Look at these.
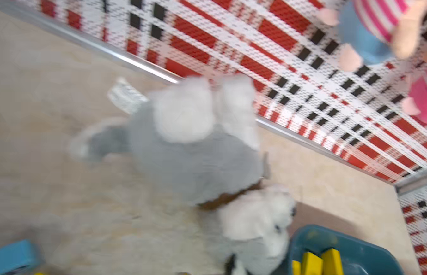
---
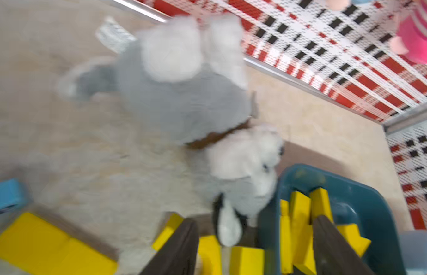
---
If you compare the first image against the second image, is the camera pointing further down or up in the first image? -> up
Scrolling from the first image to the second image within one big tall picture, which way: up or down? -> down
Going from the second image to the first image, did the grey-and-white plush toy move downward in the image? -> yes
